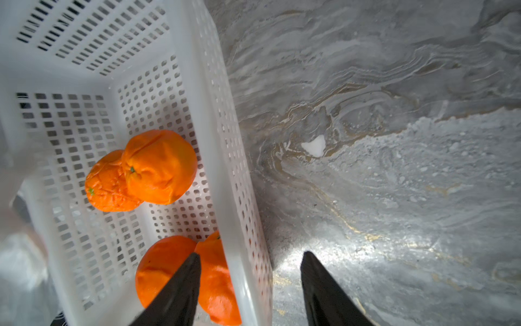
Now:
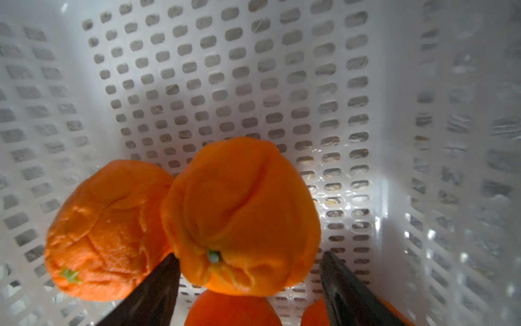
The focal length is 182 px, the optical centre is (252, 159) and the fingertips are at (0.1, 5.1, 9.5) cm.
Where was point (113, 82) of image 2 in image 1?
[127, 115]
